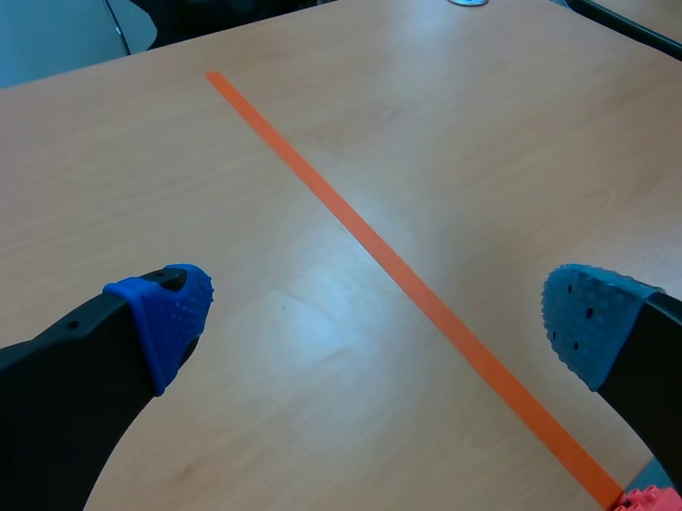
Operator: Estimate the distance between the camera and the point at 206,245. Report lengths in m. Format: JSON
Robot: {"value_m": 0.360}
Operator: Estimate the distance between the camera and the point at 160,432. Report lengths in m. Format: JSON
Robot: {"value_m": 0.274}
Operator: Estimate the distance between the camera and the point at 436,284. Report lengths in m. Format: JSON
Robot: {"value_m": 0.345}
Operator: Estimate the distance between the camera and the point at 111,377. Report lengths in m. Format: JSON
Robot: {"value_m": 0.080}
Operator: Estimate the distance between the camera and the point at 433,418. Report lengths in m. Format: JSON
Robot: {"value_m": 0.286}
